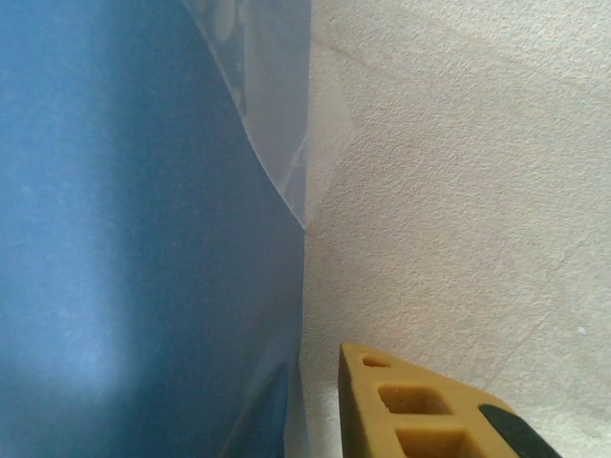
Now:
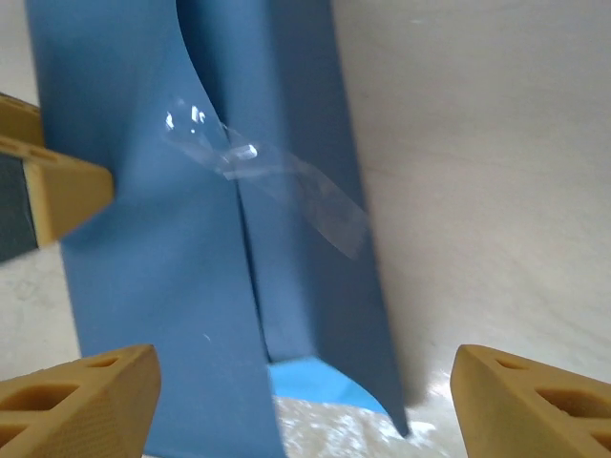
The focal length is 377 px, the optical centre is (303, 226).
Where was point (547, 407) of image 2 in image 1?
on the gripper
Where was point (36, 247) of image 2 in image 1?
moved
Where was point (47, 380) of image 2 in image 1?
on the gripper
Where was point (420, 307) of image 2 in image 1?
[364, 322]
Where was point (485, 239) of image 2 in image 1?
[509, 221]
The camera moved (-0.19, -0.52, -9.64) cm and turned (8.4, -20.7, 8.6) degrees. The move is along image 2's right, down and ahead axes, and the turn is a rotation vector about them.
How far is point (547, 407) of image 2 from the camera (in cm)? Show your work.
In image 1: it moves with the camera, so can't triangulate
Estimated depth ≈ 6.3 cm
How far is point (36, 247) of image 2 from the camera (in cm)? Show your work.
In image 1: it moved, so can't triangulate
Estimated depth ≈ 14.6 cm
